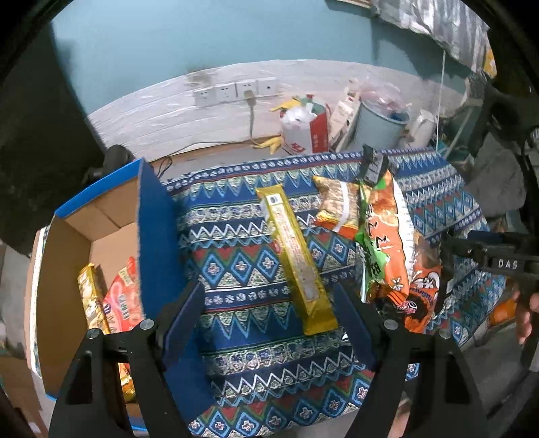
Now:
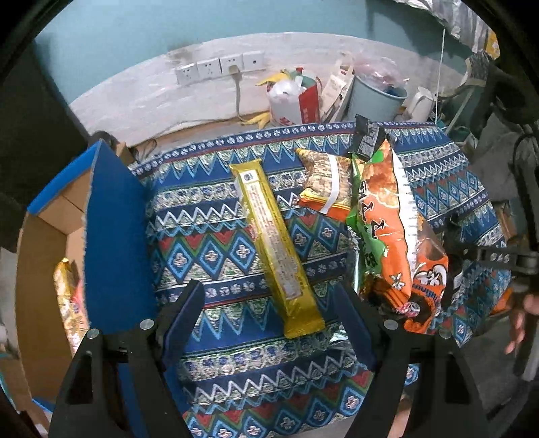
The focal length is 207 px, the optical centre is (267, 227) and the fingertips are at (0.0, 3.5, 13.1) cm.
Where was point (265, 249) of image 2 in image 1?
[289, 260]
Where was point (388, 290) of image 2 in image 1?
[390, 292]
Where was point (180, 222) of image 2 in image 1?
[213, 236]
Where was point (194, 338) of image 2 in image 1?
[226, 336]
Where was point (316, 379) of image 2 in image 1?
[330, 372]
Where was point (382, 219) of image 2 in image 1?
[384, 235]
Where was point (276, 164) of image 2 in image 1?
[295, 188]
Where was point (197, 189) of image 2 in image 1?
[227, 208]
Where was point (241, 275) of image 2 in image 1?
[267, 283]
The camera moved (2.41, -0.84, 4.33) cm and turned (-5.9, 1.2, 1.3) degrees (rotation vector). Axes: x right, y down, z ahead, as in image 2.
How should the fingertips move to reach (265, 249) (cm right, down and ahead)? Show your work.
Same point in image 1: (289, 260)
Lens distortion: small
With the camera's turn undone = (289, 260) rotated by (5.9, -1.2, -1.3) degrees = (285, 238)
Parallax in x = 285 − 265 = 20 px
Pixels from centre = 285 − 267 = 18 px
Depth = (focal length × move right − pixels from centre × move ahead) / parallax = (207 × 2.41 − 18 × 4.33) / 20 = (498.87 − 77.94) / 20 = 420.93 / 20 = 21.0 cm
Right of the camera = (x − centre x) × depth / focal length = (265 − 267) × 21.0 / 207 = -0.2 cm
Down from the camera = (y − centre y) × depth / focal length = (249 − 227) × 21.0 / 207 = 2.2 cm
From the fingertips = (right, down, depth) − fingertips = (-0.2, 2.2, 21.0) − (0.0, 3.5, 13.1) = (-0.2, -1.3, 7.9) cm
Between the fingers? no
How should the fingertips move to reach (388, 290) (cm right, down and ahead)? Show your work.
Same point in image 1: (390, 292)
Lens distortion: too large to triangulate
Estimated depth ≈ 16.1 cm
Right of the camera ≈ 11.1 cm
Down from the camera ≈ 5.8 cm
From the fingertips = (right, down, depth) − fingertips = (11.1, 5.8, 16.1) − (0.0, 3.5, 13.1) = (11.1, 2.3, 3.0) cm
Between the fingers? no
